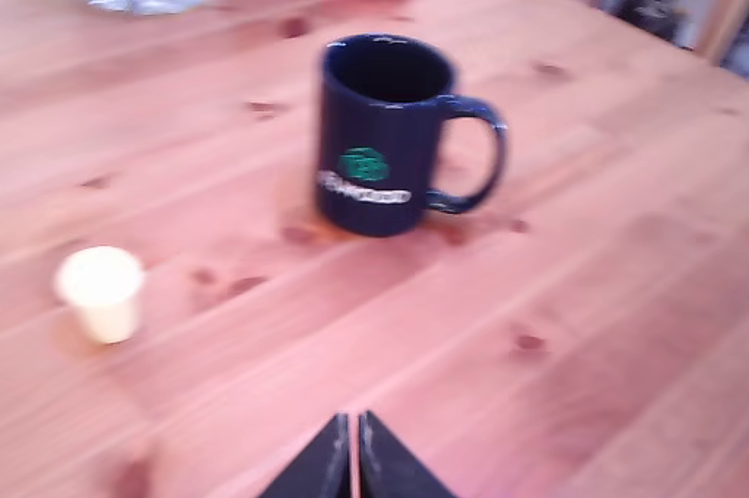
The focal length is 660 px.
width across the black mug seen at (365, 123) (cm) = 11.1
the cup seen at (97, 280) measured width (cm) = 3.7
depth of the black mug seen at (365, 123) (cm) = 36.7
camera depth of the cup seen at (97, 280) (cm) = 32.4
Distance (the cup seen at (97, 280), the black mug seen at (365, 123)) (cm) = 16.6
